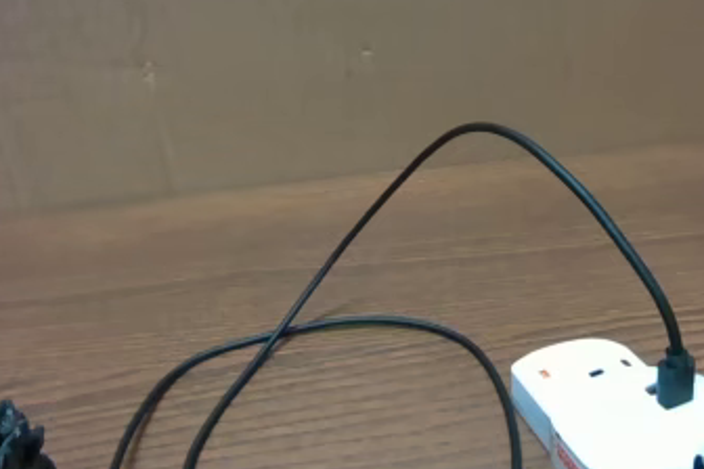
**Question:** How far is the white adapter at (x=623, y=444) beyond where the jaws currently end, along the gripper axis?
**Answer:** It's 134mm.

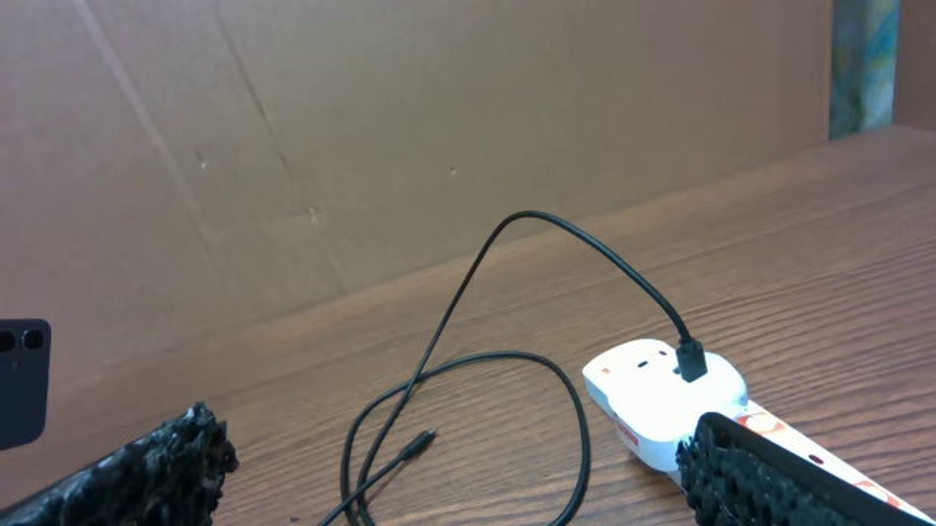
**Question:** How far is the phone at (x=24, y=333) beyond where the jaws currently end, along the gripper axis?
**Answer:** It's 157mm.

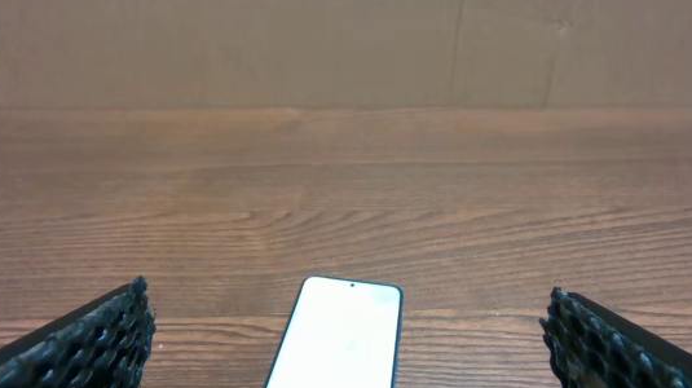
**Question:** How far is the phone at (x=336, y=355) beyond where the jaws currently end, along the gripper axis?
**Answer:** It's 112mm.

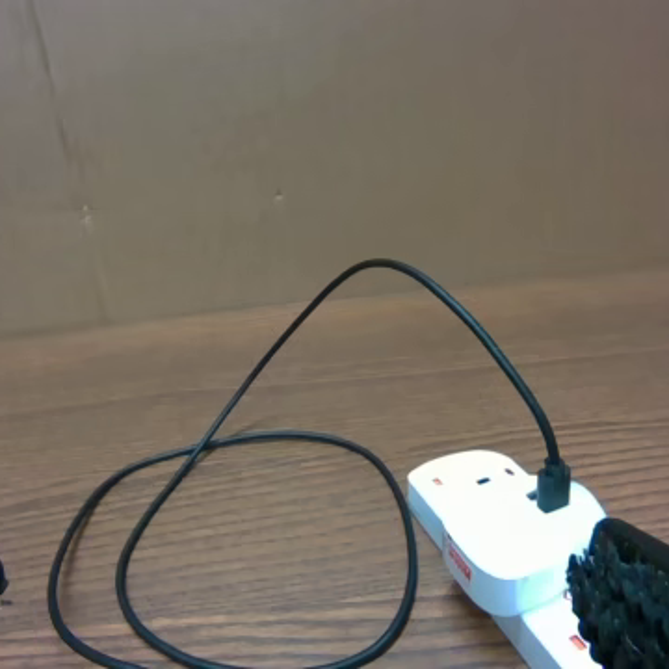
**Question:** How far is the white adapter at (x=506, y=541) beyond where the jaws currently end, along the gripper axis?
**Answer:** It's 135mm.

